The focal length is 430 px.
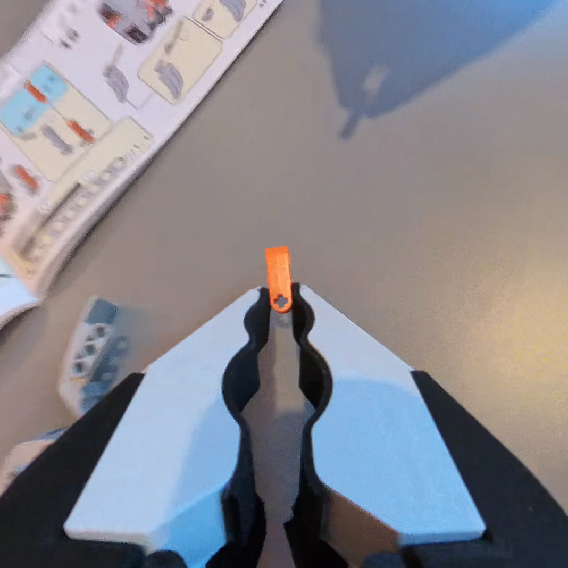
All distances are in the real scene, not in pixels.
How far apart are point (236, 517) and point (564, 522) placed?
0.052 metres

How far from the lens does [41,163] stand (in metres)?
0.224

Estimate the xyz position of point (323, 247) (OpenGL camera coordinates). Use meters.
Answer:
(0.016, 0.013, -0.172)

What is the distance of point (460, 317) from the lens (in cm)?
14.9

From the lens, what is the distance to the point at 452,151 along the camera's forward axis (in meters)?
0.166

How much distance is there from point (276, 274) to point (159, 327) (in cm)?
7.1

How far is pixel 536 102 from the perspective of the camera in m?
0.160

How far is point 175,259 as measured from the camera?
194 mm

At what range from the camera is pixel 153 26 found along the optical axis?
228 mm

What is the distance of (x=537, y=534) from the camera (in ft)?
0.196

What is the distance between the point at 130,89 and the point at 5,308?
0.403ft

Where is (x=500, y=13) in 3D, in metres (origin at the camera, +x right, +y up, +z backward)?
(0.081, 0.100, -0.173)

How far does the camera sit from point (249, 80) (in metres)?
0.204

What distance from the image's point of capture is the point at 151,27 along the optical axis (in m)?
0.229

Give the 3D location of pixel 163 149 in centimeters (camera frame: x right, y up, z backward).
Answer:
(-5.7, 6.1, -21.1)

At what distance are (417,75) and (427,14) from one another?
0.026m
